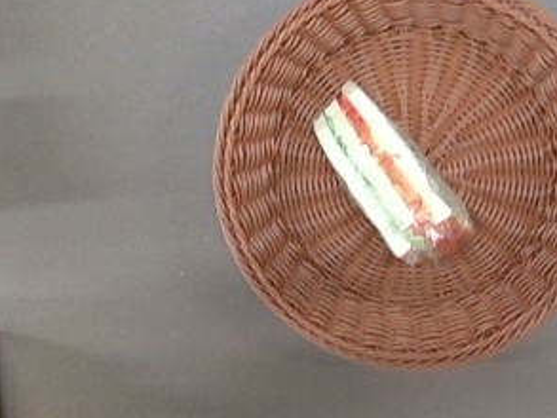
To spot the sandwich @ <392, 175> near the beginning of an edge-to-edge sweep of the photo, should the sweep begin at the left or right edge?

Right.

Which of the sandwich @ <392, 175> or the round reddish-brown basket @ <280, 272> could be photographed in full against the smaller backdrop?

The sandwich.

